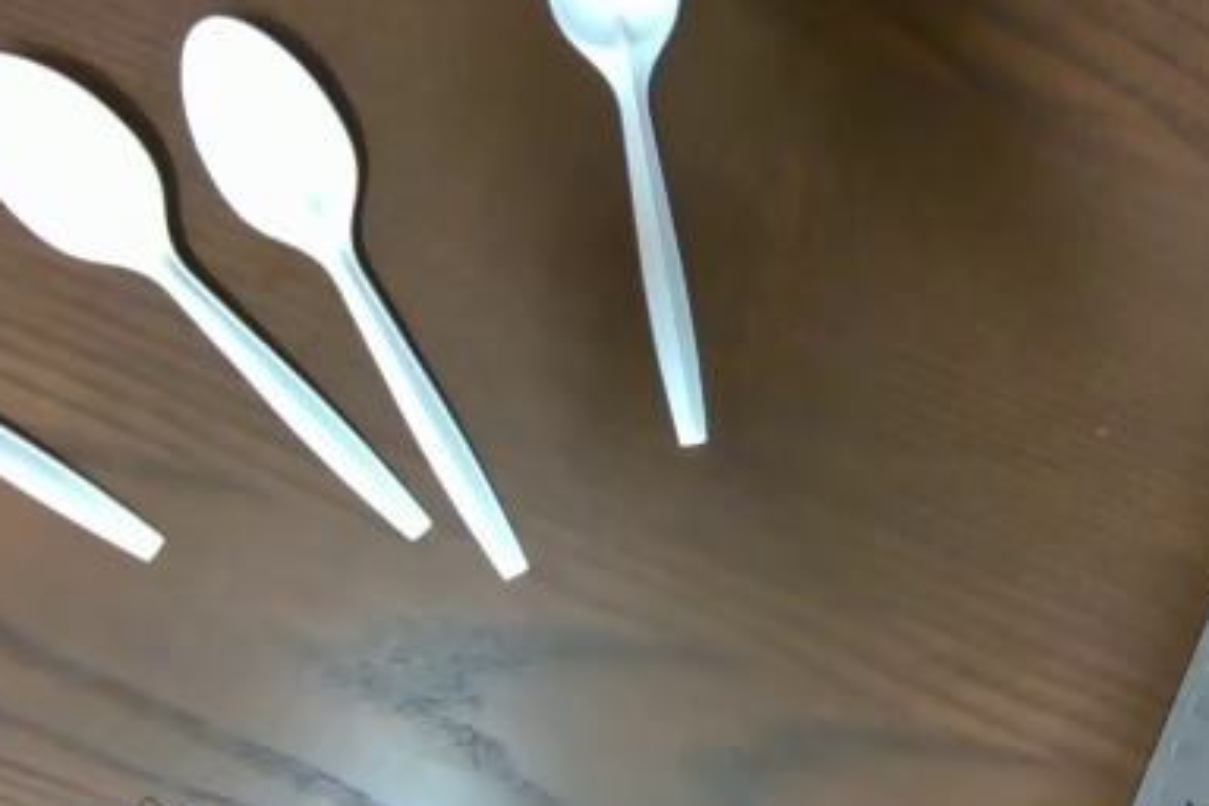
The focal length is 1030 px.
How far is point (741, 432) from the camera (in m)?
0.297
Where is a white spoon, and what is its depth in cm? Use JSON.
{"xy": [272, 133], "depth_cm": 27.6}
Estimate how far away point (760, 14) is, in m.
0.294
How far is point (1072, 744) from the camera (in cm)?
30.8
